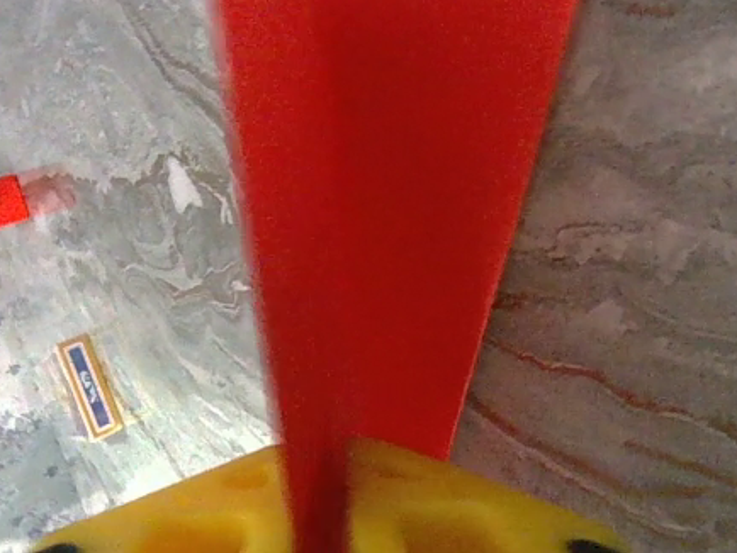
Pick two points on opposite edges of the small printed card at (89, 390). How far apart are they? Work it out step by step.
True size ≈ 5.9 cm
Opposite edges: (69, 340), (108, 435)
Size in the image = sqrt((108 - 69)^2 + (435 - 340)^2) = 103 px
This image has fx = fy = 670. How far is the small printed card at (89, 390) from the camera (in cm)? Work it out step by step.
Depth = focal length * true size / size in the image = 670 * 5.9 / 103 = 38.4 cm
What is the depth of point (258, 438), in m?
0.218
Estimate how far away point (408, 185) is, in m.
0.108
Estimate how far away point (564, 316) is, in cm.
10.0
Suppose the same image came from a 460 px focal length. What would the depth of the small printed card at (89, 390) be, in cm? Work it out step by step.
Depth = focal length * true size / size in the image = 460 * 5.9 / 103 = 26.3 cm
